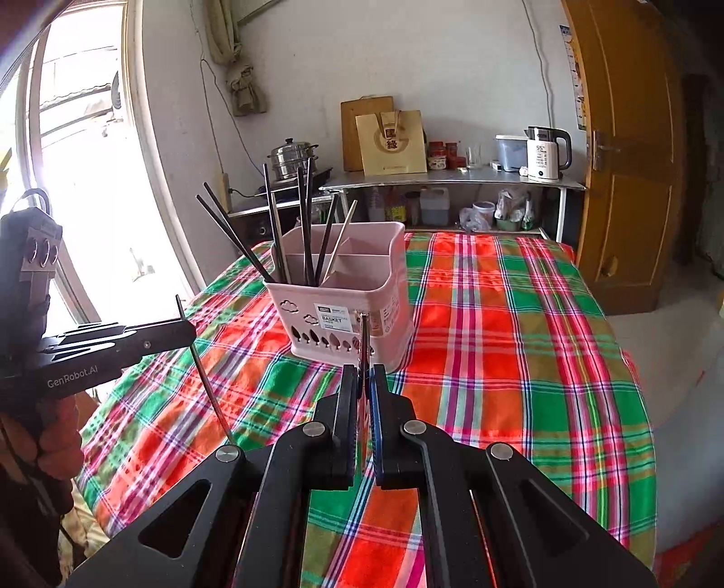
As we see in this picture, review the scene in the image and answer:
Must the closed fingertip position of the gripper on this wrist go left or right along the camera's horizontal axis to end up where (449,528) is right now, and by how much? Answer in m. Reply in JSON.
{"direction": "right", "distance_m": 0.018}

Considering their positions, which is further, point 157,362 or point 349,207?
point 349,207

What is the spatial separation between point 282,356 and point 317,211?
1.143m

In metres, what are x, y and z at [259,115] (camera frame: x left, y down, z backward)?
(0.664, -1.249, -1.455)

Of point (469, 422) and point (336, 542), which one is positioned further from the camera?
point (469, 422)

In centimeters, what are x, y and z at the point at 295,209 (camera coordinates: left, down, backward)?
(35.8, -52.0, -145.5)

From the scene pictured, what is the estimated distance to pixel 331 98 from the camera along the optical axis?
1324 mm

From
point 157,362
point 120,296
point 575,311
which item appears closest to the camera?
point 575,311

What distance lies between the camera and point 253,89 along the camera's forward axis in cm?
130.7

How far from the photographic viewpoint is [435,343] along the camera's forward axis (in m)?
0.329

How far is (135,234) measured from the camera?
8.990 feet

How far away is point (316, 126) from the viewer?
1451 mm

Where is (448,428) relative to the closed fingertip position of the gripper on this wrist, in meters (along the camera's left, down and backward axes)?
(-0.082, 0.081, -0.105)

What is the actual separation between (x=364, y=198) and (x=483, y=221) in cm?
66.6

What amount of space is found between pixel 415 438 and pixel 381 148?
4.512 feet

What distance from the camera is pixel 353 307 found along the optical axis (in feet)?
0.879

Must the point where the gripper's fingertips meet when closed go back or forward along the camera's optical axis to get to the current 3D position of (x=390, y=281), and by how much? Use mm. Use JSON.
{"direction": "forward", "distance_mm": 134}

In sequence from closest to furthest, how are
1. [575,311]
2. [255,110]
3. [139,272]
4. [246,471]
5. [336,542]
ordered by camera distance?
[246,471] → [336,542] → [575,311] → [255,110] → [139,272]

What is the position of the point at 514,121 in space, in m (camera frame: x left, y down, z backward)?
(-0.843, -0.992, -1.105)

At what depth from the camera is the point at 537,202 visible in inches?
48.72

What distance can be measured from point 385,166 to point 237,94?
1.124 meters

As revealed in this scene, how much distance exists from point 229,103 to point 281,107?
0.341 metres

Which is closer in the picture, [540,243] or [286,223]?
[540,243]

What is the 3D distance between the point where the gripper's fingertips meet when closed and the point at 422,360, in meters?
0.195

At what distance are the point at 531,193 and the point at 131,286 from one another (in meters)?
4.406

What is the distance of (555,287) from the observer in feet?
1.215

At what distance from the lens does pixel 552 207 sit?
1132 mm
